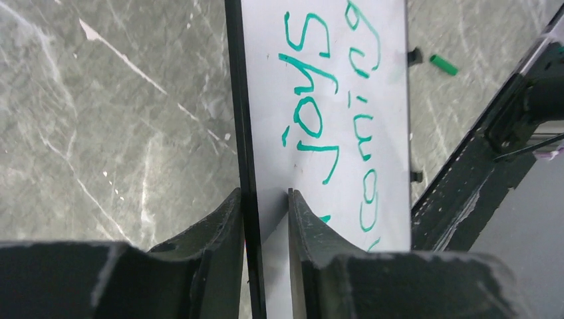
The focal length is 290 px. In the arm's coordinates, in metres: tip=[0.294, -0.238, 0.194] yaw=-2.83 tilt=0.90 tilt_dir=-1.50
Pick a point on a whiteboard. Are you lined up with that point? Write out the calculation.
Whiteboard: pixel (326, 50)
Where the gripper would land if lowered straight down: (269, 195)
Error right in the image ≈ 0.046 m
Error up in the image ≈ 0.091 m
Image right, in the arm's axes = (cos(yaw), sin(yaw)) = (cos(-2.83), sin(-2.83)) = (-0.952, -0.307)
Image up, in the arm's axes = (-sin(yaw), cos(yaw)) = (0.307, -0.952)
Move = error right × image right + error up × image up = 0.046 × (-0.952, -0.307) + 0.091 × (0.307, -0.952) = (-0.016, -0.101) m
New position = tip + move = (0.294, -0.238) + (-0.016, -0.101) = (0.278, -0.339) m
Length of the move = √((-0.016)² + (-0.101)²) = 0.102 m
Lined up (within 0.02 m)? 0.102 ≥ 0.02, so no
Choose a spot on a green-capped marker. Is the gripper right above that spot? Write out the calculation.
Green-capped marker: pixel (443, 64)
Where the gripper would land if lowered straight down: (269, 195)
Error right in the image ≈ 0.283 m
Error up in the image ≈ 0.146 m
Image right, in the arm's axes = (cos(yaw), sin(yaw)) = (cos(-2.83), sin(-2.83)) = (-0.952, -0.307)
Image up, in the arm's axes = (-sin(yaw), cos(yaw)) = (0.307, -0.952)
Move = error right × image right + error up × image up = 0.283 × (-0.952, -0.307) + 0.146 × (0.307, -0.952) = (-0.225, -0.226) m
New position = tip + move = (0.294, -0.238) + (-0.225, -0.226) = (0.069, -0.464) m
Length of the move = √((-0.225)² + (-0.226)²) = 0.319 m
Lined up (within 0.02 m)? 0.319 ≥ 0.02, so no
